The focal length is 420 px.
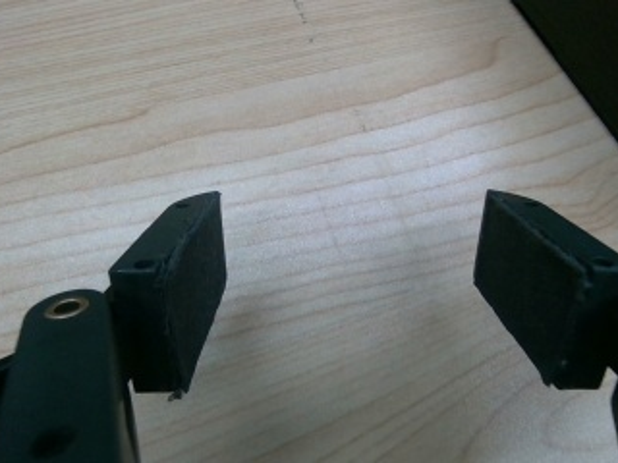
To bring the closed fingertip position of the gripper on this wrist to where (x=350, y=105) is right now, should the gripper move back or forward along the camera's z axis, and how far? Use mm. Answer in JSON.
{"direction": "forward", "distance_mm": 37}

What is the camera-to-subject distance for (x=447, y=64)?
0.503 feet

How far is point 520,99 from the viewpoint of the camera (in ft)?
0.48

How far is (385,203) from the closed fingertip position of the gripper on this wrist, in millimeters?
25

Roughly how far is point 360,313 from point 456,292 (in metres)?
0.03

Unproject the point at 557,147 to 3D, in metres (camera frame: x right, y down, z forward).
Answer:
(0.083, -0.028, 0.136)

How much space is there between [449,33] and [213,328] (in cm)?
13.9

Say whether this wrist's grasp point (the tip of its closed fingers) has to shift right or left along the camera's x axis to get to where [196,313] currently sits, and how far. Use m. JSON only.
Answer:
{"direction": "left", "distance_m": 0.030}

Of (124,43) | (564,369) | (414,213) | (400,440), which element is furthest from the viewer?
(124,43)

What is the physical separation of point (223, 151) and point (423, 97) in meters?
0.07

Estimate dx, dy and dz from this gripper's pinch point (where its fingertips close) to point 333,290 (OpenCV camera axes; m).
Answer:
(-0.002, 0.021, 0.008)

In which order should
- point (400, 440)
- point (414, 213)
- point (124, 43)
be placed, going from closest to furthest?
1. point (400, 440)
2. point (414, 213)
3. point (124, 43)

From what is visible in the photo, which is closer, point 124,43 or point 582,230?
point 582,230

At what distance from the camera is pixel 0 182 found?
0.435 ft

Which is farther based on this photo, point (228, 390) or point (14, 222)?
point (14, 222)

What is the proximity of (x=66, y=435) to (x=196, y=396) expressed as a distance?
0.06m

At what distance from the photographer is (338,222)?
125 millimetres

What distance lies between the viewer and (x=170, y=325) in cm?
7.1

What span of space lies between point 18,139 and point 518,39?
183 mm

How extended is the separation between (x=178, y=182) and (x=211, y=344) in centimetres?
5.2

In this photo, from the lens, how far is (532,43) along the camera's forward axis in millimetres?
158

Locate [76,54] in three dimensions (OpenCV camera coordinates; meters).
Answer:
(-0.086, -0.066, 0.157)

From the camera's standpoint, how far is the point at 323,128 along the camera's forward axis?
0.14m

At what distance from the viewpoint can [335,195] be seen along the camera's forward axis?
0.422 ft

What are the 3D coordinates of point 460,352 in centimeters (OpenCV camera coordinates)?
(3.9, 3.1, 10.7)

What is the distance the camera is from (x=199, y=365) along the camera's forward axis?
0.11 meters

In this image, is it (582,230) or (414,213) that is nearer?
(582,230)
